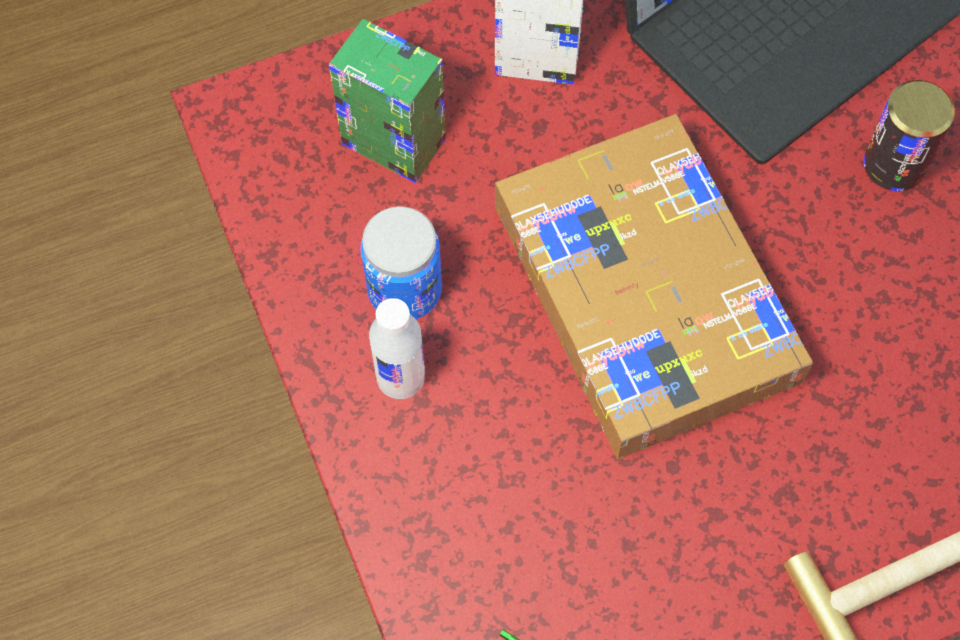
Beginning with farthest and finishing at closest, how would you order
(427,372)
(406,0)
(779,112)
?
(406,0) > (779,112) > (427,372)

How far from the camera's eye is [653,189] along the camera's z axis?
164.4 centimetres

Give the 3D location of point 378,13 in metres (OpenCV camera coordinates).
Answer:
(-0.182, -0.549, 2.894)

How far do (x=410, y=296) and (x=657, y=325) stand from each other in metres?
0.244

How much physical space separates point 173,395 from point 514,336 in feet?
3.621

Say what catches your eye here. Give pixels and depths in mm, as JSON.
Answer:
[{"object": "can", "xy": [908, 135], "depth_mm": 1601}]

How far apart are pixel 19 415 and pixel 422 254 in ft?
4.157

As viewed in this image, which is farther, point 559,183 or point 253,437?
point 253,437

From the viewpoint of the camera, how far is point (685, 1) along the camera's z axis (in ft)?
5.864

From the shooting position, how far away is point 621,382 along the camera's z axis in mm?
1560

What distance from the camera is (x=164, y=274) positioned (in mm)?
2690

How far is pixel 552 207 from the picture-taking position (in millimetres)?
1636

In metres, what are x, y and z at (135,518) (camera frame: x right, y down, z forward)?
(-0.538, 0.310, 2.523)

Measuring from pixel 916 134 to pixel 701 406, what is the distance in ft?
1.140

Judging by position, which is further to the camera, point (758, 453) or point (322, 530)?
point (322, 530)

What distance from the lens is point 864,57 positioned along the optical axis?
5.767 feet

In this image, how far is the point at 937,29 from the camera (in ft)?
5.825

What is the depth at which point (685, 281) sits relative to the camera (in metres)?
1.603
